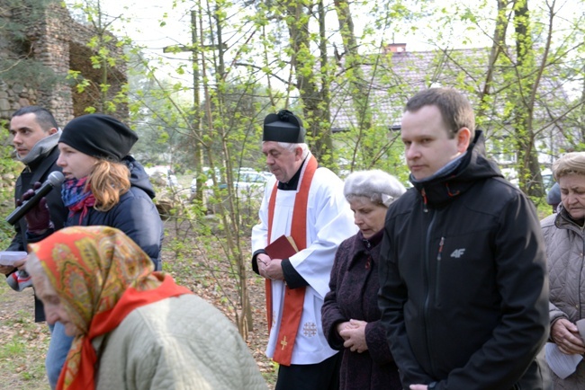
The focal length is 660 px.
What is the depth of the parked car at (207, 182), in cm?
667.6
